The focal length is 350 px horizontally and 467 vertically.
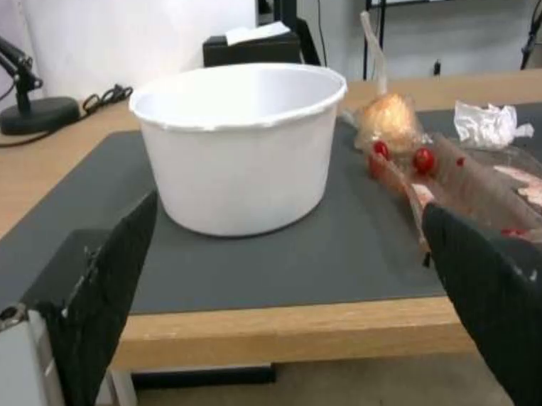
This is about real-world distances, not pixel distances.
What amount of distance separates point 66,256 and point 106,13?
88.8cm

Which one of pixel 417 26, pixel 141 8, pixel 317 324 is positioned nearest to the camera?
pixel 317 324

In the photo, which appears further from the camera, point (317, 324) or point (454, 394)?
point (454, 394)

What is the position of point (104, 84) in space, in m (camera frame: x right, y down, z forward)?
(-0.426, -0.227, 0.873)

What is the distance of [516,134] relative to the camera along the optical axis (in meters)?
0.465

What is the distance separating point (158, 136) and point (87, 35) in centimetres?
69.3

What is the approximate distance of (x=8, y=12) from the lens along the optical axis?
80.4 cm

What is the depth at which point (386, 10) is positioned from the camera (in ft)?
9.398

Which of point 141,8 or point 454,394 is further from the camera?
point 454,394

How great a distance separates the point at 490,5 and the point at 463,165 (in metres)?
3.192

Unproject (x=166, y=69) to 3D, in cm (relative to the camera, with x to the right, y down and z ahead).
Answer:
(-26.2, -25.3, 86.6)

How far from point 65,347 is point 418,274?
0.267m

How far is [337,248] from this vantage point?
1.042ft

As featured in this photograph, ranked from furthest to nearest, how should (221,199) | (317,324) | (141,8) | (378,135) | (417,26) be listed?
(417,26), (141,8), (378,135), (221,199), (317,324)

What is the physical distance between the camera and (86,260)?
3.42 inches

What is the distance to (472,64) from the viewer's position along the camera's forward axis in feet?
9.815

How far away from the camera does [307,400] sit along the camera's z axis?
1.112 m

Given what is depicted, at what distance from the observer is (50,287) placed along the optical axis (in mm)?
80

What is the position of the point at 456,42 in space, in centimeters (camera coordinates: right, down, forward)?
(156.7, -102.0, 295.6)

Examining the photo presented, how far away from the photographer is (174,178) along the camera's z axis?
31.9cm

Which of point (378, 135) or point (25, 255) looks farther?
point (378, 135)

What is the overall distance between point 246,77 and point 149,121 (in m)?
0.211
